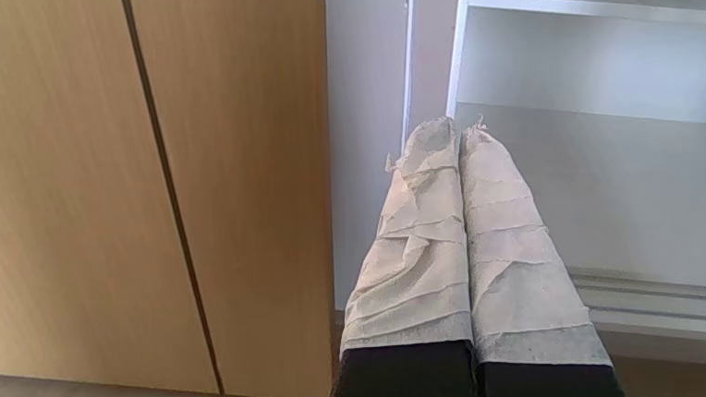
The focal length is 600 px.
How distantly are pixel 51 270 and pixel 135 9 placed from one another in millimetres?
364

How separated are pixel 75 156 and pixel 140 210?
82 millimetres

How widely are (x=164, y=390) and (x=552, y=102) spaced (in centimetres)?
95.1

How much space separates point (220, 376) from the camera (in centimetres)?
84.6

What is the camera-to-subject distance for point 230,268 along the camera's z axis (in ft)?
2.231

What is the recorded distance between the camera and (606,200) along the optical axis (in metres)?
1.090

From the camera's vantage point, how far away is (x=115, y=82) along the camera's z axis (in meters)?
0.531

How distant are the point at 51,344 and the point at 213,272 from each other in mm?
293

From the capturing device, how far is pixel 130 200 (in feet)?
2.034

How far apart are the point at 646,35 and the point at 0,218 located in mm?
1148

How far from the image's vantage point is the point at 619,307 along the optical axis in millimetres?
910

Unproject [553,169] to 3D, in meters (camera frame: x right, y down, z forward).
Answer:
(0.397, -0.058, 1.161)

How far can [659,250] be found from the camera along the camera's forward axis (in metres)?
0.993

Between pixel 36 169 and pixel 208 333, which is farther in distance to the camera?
pixel 208 333

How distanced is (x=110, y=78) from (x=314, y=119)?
17.8 centimetres

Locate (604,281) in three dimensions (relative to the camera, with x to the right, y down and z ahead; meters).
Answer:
(0.408, 0.133, 0.950)

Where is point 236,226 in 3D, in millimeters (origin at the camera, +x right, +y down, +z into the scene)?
(-119, 28, 633)

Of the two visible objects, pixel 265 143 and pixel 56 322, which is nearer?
pixel 265 143

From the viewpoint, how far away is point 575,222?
1049 millimetres

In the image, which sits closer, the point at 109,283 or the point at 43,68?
the point at 43,68

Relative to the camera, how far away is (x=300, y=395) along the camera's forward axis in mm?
868
